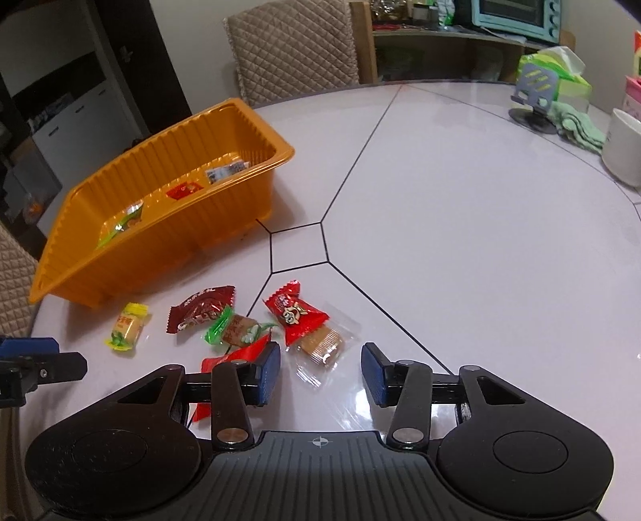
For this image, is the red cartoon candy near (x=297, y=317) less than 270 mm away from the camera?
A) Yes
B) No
A
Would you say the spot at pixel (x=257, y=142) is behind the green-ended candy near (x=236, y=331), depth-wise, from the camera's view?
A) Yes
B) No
A
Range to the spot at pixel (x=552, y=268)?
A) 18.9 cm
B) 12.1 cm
A
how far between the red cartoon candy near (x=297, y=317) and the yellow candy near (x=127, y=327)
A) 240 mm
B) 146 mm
B
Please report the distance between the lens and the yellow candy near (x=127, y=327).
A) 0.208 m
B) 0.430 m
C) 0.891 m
A
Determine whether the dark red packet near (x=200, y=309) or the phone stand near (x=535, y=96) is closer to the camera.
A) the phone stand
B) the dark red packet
B
